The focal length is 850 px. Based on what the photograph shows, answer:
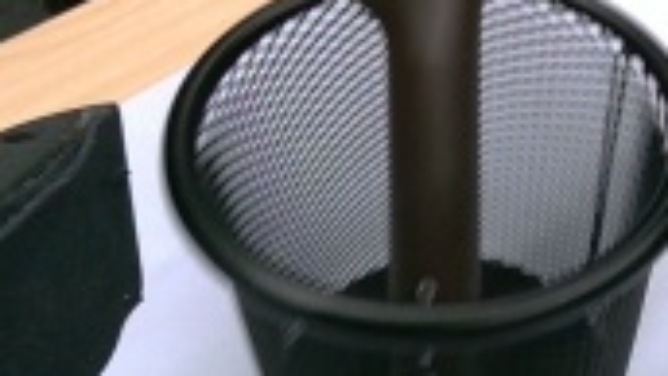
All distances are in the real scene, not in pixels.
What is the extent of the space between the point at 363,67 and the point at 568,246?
0.223ft

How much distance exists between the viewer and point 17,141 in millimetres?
94

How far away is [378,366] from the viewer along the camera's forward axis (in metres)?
0.128

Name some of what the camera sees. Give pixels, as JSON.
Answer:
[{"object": "mesh cup", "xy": [436, 312]}]

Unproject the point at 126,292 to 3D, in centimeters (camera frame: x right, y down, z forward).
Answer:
(-2.3, 1.2, 10.0)

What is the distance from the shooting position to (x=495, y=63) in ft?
0.583

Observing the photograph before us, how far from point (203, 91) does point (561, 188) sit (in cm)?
8.6

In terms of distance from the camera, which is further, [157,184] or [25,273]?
[157,184]

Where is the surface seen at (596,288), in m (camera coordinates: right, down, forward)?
(0.037, 0.014, 0.116)

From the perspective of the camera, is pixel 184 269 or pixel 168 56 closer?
pixel 184 269

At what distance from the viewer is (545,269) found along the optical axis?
0.705 ft

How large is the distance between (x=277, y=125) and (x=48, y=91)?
0.206 m

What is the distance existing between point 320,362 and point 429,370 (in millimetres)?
18

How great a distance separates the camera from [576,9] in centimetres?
16.0

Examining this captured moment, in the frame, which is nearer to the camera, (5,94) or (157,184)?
(157,184)

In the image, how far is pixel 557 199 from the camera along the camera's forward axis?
0.195 metres

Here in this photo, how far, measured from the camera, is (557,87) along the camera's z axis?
0.564 ft

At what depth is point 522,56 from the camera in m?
0.173
